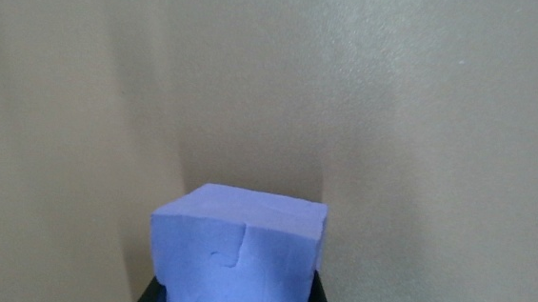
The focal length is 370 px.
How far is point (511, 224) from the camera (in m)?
0.175
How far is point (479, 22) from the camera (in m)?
0.168
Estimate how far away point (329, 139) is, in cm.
18.8
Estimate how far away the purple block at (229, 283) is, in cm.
13.7
